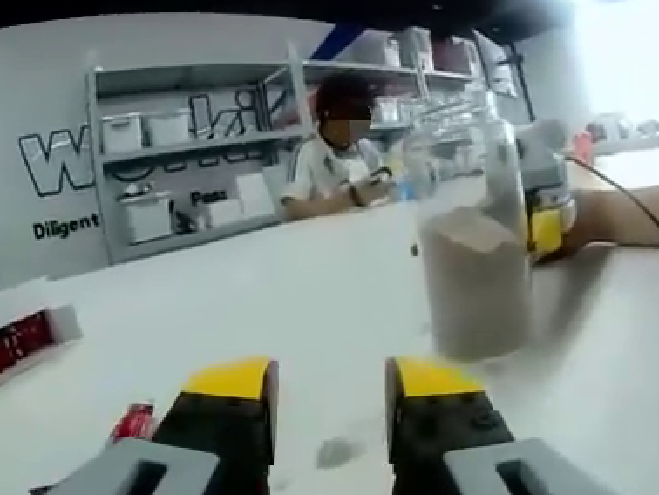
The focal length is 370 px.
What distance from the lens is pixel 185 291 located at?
0.565 m

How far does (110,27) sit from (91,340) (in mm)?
2912

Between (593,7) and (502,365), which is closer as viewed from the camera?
(502,365)

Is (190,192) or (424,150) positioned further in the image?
(190,192)

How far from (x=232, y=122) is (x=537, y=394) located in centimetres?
308.8

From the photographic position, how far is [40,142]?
1.946 metres

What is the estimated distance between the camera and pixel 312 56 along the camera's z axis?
133.86 inches

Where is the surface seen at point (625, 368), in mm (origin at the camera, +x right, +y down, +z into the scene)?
(162, 77, 148)

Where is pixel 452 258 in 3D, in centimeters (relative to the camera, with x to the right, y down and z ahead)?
(7.3, 0.8, 21.2)

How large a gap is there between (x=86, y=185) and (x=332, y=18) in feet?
9.883

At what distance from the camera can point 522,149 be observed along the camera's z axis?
1.000ft

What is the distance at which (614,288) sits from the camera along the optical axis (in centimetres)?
23.8

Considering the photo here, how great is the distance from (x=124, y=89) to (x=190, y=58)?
715 mm

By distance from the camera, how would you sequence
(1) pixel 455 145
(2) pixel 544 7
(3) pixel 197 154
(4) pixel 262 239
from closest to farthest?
(1) pixel 455 145 < (4) pixel 262 239 < (3) pixel 197 154 < (2) pixel 544 7

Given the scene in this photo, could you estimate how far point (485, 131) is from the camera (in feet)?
0.639

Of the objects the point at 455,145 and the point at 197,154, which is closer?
the point at 455,145

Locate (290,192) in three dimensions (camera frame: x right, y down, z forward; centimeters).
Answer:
(-15.7, -21.6, 144.4)

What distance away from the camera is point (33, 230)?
6.493 ft

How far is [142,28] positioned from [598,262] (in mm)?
3213

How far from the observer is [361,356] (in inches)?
10.53

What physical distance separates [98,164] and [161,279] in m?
1.514

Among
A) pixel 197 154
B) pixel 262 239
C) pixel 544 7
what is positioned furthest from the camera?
pixel 544 7

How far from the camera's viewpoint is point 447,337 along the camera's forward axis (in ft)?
0.757
